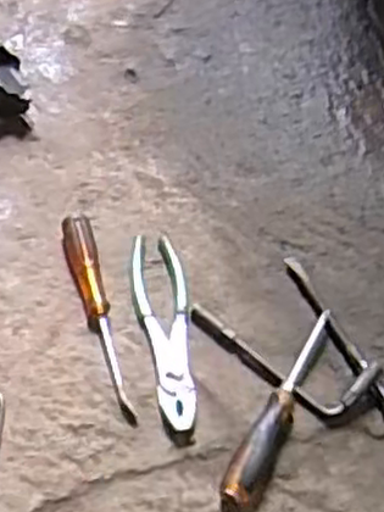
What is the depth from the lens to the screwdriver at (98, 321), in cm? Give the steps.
Edge pixels: (79, 214), (129, 424)
Actual size parallel to the image plane ~ 20.0 cm
Apparent size = sqrt((129 - 79)**2 + (424 - 214)**2) = 216 px
Focal length ~ 830 px
Depth = focal length * actual size / apparent size = 830 * 20.0 / 216 = 76.9 cm
